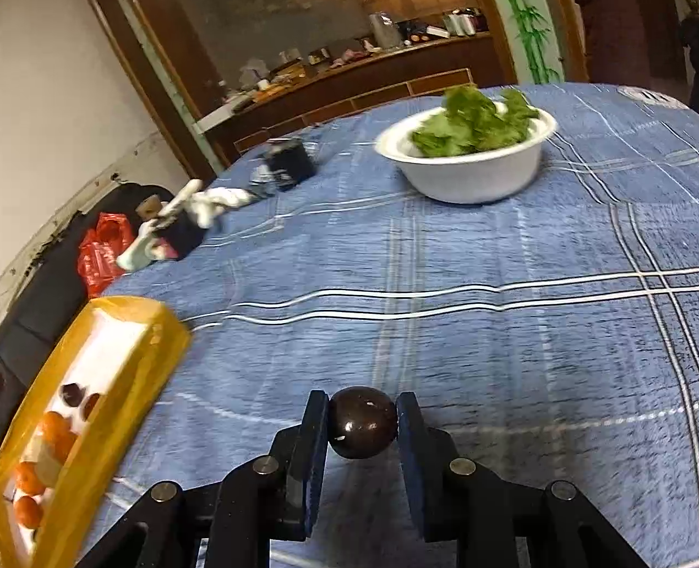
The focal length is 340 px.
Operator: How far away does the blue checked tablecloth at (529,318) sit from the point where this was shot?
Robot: 154 mm.
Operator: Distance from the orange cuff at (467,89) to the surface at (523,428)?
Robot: Orange cuff not visible.
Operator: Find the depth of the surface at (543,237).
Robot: 188 mm.
